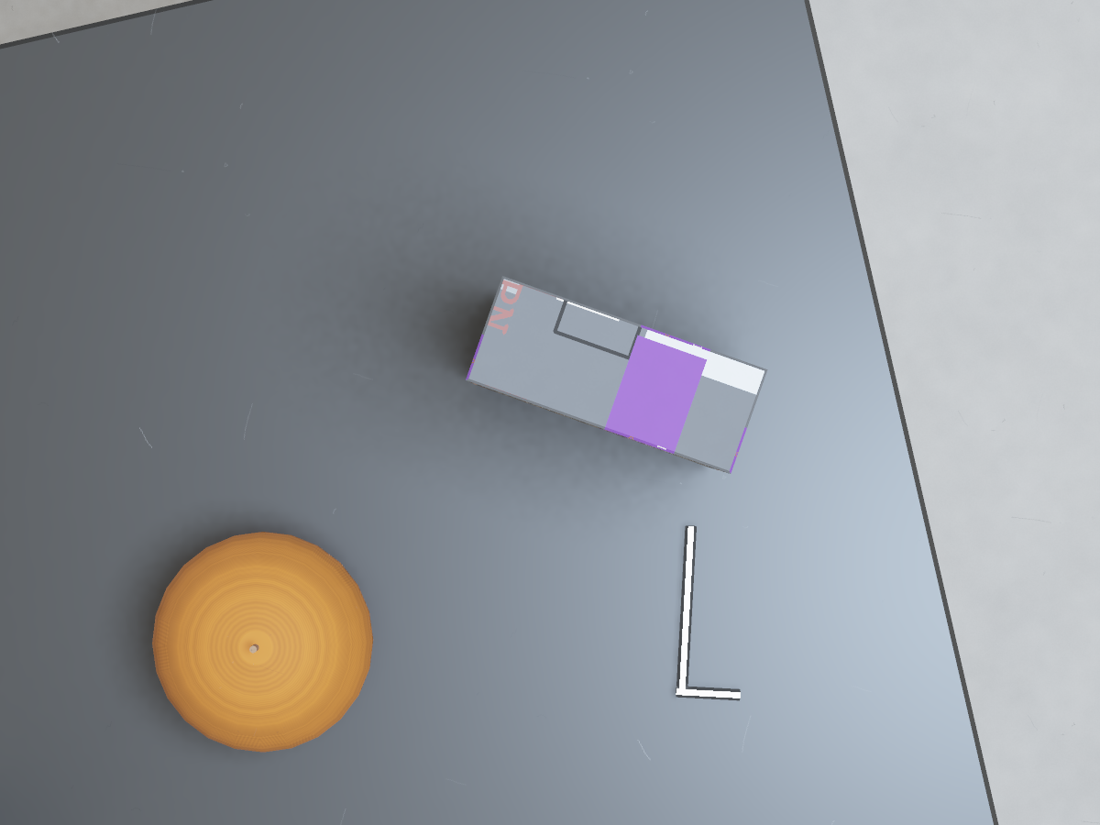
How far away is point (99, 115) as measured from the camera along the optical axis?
1404 millimetres

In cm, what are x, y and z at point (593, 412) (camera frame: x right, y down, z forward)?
(1.4, 0.0, 123.7)

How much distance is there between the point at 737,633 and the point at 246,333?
21.3cm

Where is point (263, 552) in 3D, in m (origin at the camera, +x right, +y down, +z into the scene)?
(-0.101, 0.049, 1.346)

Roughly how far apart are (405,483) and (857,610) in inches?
6.83

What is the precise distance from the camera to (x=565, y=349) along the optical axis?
1.24 meters

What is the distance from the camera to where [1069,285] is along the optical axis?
211.4cm

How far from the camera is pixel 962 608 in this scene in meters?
2.11

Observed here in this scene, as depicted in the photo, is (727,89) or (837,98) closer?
(727,89)

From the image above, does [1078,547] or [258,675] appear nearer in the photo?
[258,675]

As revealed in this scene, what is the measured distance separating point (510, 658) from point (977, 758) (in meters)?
0.18

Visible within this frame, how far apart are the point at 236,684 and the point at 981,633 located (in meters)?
0.86

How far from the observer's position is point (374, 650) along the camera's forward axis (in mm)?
1403

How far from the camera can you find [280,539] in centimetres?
135.6

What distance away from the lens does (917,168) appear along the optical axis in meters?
2.11

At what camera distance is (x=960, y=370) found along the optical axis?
83.22 inches

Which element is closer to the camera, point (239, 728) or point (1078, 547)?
point (239, 728)
